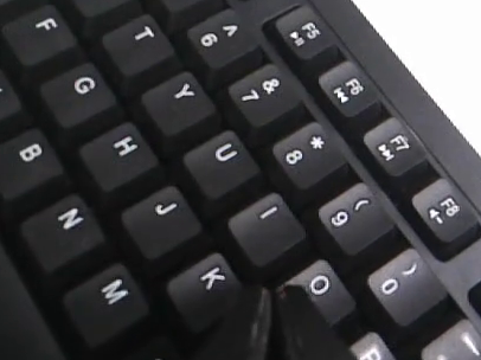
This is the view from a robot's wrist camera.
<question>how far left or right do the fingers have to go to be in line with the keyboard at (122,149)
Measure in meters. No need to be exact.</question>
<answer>Left 0.03 m</answer>
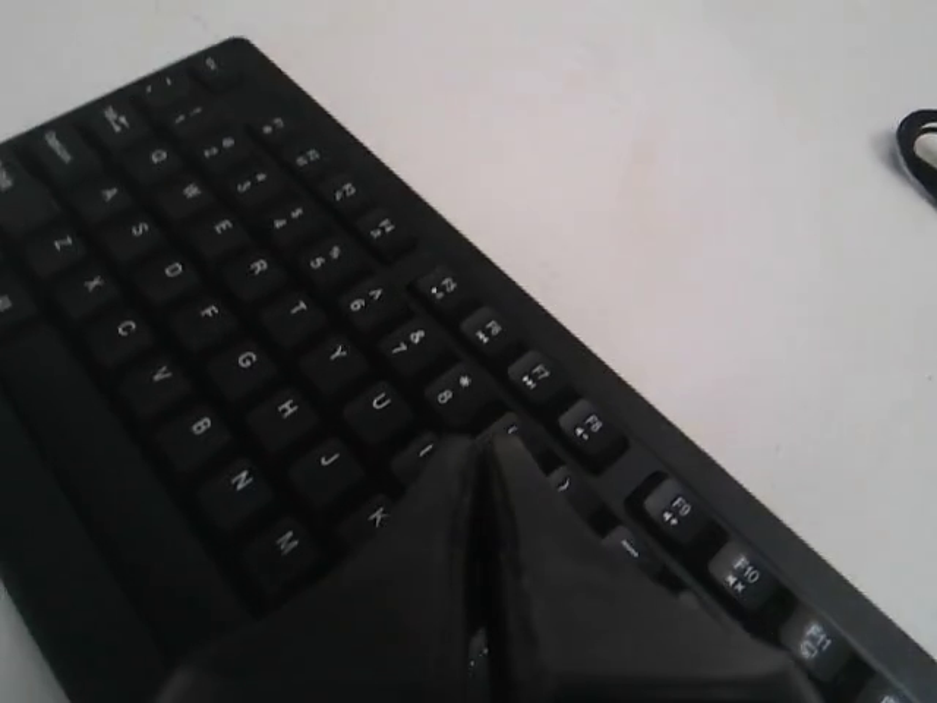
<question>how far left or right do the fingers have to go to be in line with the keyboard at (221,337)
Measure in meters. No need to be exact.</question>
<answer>Left 0.07 m</answer>
